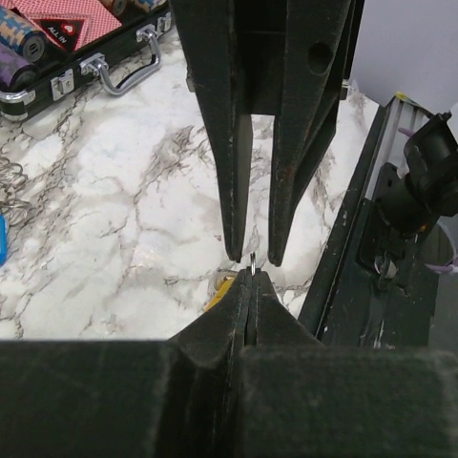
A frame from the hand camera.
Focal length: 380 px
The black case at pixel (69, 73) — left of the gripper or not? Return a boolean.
True

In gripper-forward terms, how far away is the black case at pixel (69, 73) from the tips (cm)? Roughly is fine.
About 27 centimetres

